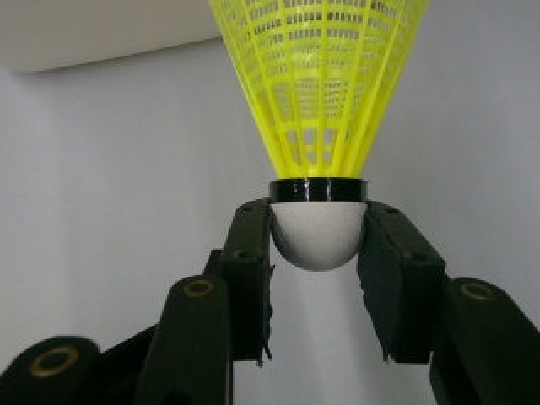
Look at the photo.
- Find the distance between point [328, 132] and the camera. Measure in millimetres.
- 88 mm
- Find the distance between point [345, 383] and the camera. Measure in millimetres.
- 164 mm
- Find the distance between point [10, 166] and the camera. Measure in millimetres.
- 197 mm
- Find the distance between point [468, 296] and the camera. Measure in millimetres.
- 66 mm
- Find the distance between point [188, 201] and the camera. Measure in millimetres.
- 187 mm
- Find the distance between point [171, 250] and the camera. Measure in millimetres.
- 182 mm
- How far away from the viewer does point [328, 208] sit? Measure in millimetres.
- 90 mm
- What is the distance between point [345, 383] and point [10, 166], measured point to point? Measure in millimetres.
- 202 mm
